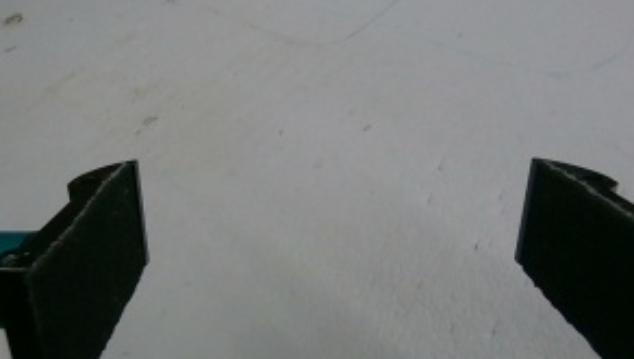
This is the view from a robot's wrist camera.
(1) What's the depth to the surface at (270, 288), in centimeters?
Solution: 18.9 centimeters.
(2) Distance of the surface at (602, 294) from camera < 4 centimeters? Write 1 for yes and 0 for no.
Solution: 0
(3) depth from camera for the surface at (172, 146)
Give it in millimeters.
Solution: 249 millimeters.
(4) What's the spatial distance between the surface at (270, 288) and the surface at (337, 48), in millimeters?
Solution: 160 millimeters.
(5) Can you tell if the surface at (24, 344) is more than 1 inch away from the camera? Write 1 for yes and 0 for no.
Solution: 1
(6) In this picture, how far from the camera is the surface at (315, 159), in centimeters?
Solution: 23.2 centimeters.
